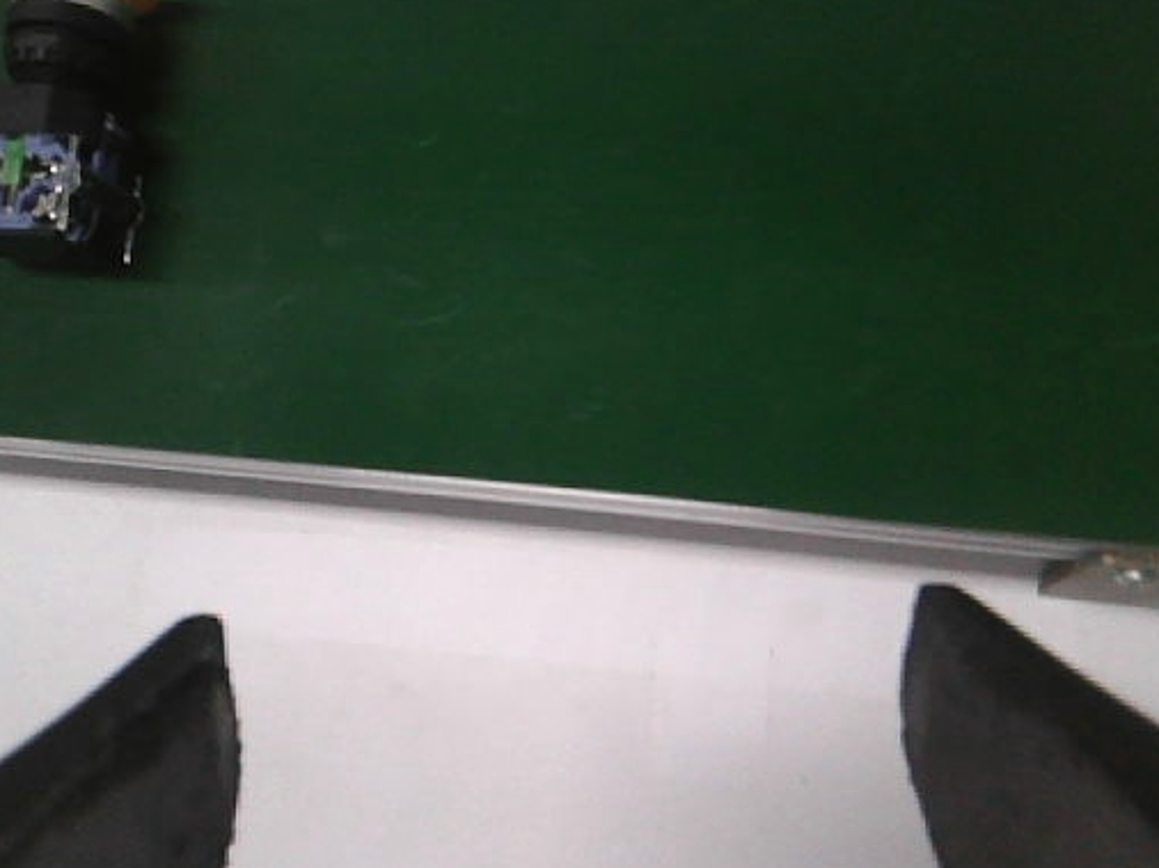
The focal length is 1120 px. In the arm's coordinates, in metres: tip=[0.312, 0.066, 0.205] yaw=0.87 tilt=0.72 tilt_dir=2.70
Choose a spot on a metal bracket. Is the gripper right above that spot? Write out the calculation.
Metal bracket: pixel (1148, 578)
Going straight down, the gripper lands at: (739, 727)
Gap right in the picture ≈ 0.086 m
Gap up in the picture ≈ 0.023 m
Picture right, in the arm's axes = (cos(yaw), sin(yaw)) = (cos(0.87), sin(0.87)) = (0.645, 0.764)
Picture up, in the arm's axes = (-sin(yaw), cos(yaw)) = (-0.764, 0.645)
Move = gap right × picture right + gap up × picture up = 0.086 × (0.645, 0.764) + 0.023 × (-0.764, 0.645) = (0.038, 0.081) m
Goal = tip + move = (0.312, 0.066) + (0.038, 0.081) = (0.350, 0.147) m
Distance to move = √(0.038² + 0.081²) = 0.089 m
Lined up (within 0.02 m)? 0.089 ≥ 0.02, so no
